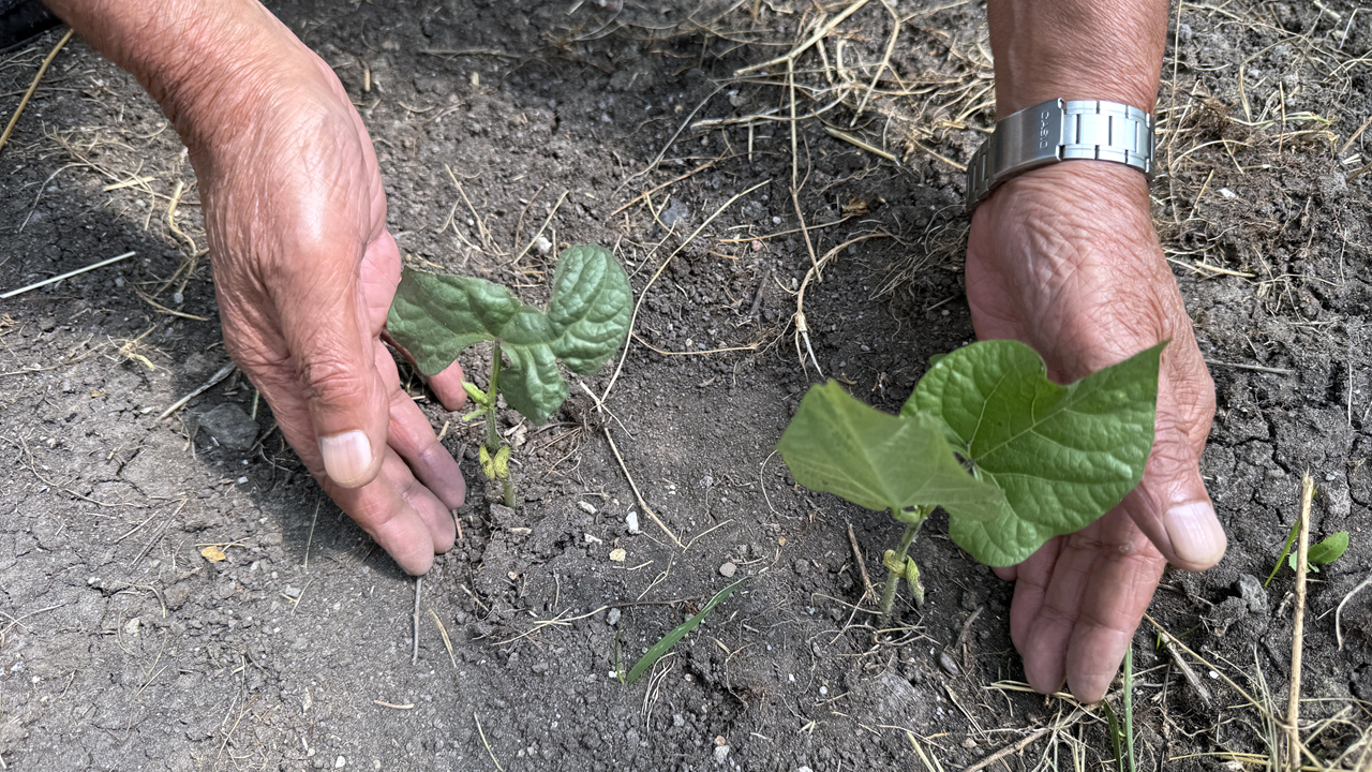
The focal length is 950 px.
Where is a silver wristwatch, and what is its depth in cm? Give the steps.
Position in the image: (1061, 142)
Edge pixels: (968, 164), (1151, 122)
Apparent span = √((1151 − 968)² + (164 − 122)²) = 188 px
Real span ≈ 7.0 cm
Distance from the camera = focal length × real span ÷ apparent span = 950 × 7.0 ÷ 188 = 35.4 cm
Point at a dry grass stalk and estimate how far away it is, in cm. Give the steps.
Position in the image: (1299, 628)
Edge pixels: (1292, 768), (1308, 472)
Apparent span = √((1308 − 1292)² + (768 − 472)²) = 296 px
Real span ≈ 9.4 cm
Distance from the camera = focal length × real span ÷ apparent span = 950 × 9.4 ÷ 296 = 30.2 cm
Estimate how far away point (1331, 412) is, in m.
0.356
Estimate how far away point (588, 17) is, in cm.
48.6
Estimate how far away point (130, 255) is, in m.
0.410
